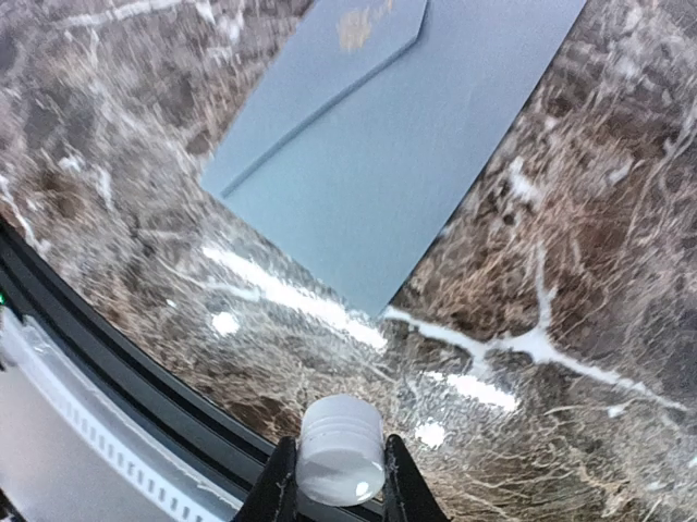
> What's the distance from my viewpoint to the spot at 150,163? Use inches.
7.4in.
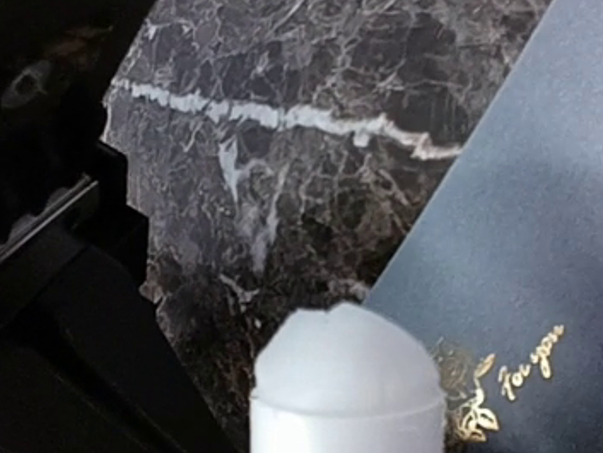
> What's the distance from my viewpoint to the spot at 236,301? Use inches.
6.0in.
